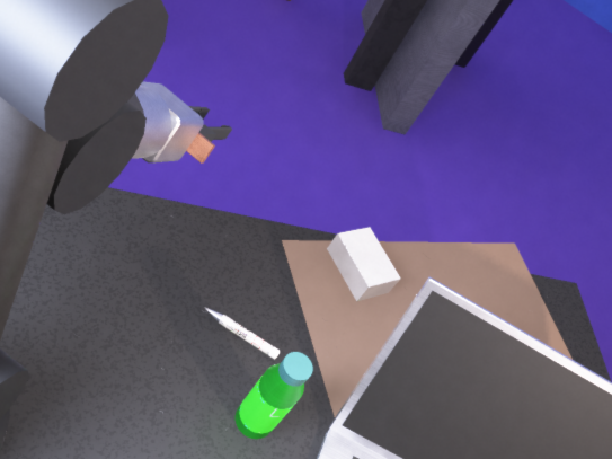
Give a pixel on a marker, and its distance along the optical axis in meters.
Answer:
(245, 334), 0.837 meters

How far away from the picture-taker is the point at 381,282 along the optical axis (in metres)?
0.93

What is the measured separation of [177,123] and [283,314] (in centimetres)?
34.4

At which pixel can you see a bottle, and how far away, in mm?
(273,396), 712 mm

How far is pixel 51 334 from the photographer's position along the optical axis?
2.497ft

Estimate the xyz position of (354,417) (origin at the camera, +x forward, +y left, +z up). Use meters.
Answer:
(0.796, -0.053, -0.205)

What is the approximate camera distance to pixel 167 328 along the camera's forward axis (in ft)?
2.68

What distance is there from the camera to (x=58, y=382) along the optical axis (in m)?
0.73

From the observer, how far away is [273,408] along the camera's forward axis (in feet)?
2.37

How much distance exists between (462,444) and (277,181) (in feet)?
4.43

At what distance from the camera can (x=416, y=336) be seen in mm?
762

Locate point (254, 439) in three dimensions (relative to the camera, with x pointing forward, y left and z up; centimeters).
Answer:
(77.5, 5.4, -22.0)

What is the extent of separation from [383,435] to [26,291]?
407 millimetres

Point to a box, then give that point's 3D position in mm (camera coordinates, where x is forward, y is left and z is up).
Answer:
(363, 263), at (940, -74, -43)

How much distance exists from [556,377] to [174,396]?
1.315 ft

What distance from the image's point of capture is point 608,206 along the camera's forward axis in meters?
2.68

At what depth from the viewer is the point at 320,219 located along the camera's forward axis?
204.1cm
